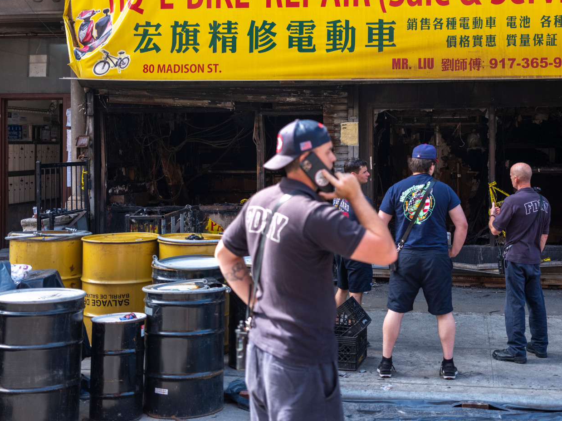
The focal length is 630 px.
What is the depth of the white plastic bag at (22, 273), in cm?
510.5
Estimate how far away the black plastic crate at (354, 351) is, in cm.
555.1
